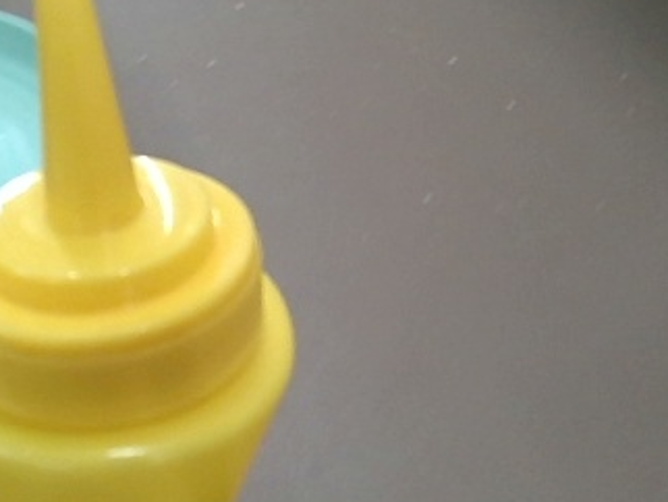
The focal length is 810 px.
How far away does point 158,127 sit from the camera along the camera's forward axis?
338mm

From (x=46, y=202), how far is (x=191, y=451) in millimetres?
35

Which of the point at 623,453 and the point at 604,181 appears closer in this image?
the point at 623,453

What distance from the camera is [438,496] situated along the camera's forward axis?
25.1 centimetres

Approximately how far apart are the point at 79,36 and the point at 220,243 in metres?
0.031

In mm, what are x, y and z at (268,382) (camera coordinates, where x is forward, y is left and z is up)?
(107, 9, -17)

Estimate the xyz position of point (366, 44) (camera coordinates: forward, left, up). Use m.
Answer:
(0.384, -0.014, 0.098)

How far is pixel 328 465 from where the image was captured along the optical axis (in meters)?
0.253

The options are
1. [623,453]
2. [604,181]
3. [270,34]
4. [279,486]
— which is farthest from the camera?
[270,34]

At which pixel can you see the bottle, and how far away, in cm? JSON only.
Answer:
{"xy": [110, 351], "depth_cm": 9.0}

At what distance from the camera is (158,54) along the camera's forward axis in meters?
0.367

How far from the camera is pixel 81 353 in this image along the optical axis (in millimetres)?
89

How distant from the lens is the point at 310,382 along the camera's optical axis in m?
0.270

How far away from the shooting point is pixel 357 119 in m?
0.351

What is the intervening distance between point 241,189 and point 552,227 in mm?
121

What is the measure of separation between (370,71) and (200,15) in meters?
0.090

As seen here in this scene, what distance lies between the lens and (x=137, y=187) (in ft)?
0.323

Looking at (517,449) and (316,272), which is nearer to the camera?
(517,449)
